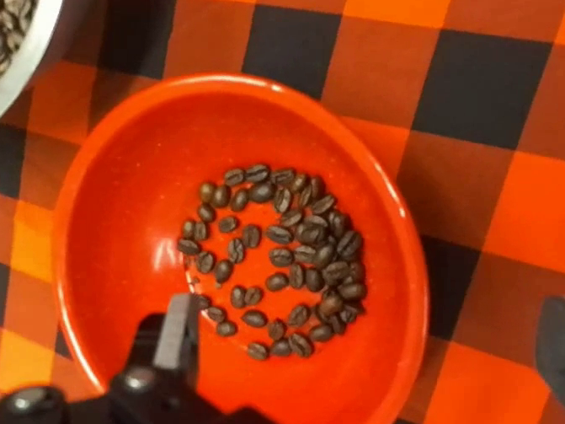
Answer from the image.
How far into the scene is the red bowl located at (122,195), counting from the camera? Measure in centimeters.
About 27.8 cm.
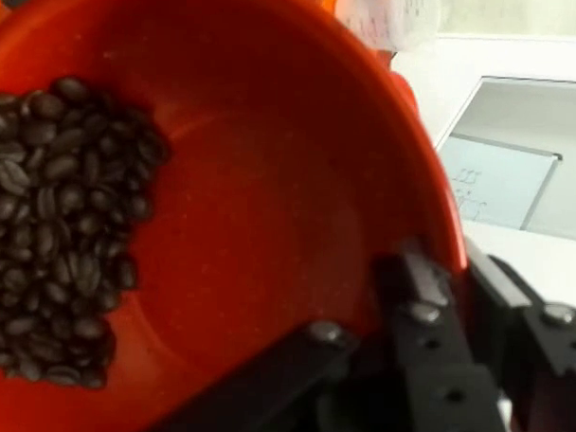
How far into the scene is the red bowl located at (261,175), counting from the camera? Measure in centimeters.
About 21.0 cm.
